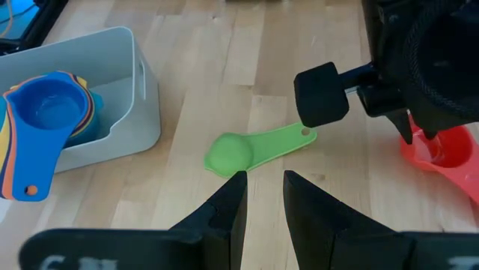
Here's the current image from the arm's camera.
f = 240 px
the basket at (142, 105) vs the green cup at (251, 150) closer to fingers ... The green cup.
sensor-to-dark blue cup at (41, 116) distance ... 273 mm.
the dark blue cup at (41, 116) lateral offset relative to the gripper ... Left: 239 mm.
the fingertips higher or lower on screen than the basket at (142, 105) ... Lower.
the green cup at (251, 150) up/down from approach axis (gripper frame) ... Down: 54 mm.
